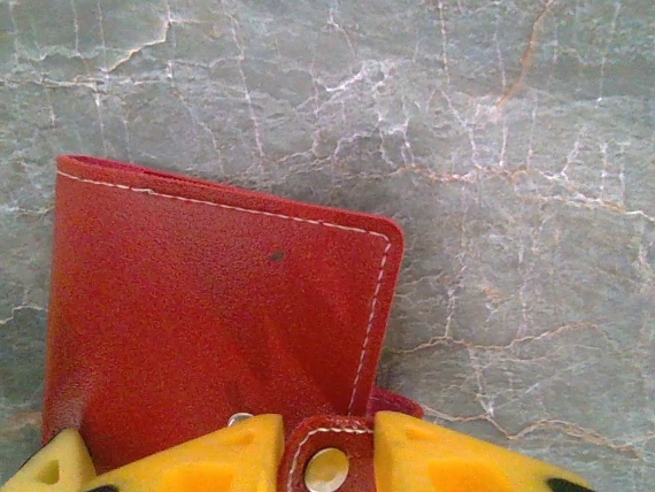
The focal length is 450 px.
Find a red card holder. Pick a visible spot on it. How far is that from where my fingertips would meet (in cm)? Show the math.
Where the fingertips would meet: pixel (328, 431), depth ≈ 9.3 cm
Red card holder: pixel (210, 301), depth ≈ 9.4 cm
Forward = object depth − fingertip depth = 9.4 − 9.3 = 0.1 cm
Right of the fingertips ≈ -2.4 cm
Down from the fingertips ≈ -2.7 cm
Distance = √(forward² + right² + down²) = √(0.1² + (-2.4)² + (-2.7)²) = 3.6 cm
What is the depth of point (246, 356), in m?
0.10
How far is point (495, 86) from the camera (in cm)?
9.7
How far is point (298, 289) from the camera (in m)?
0.09
